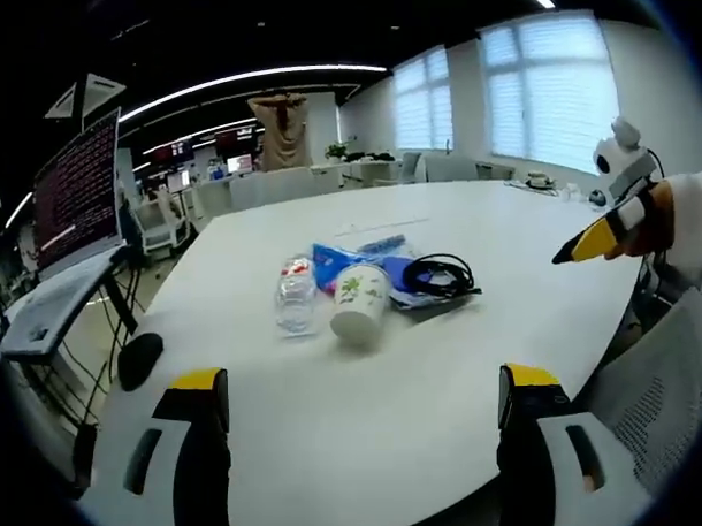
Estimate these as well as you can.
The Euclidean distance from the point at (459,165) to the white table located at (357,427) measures 192.4 centimeters.
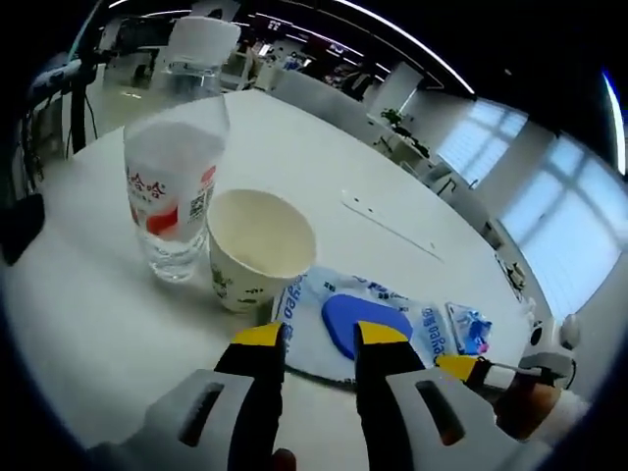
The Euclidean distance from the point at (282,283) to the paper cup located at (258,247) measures 6.1 centimeters.
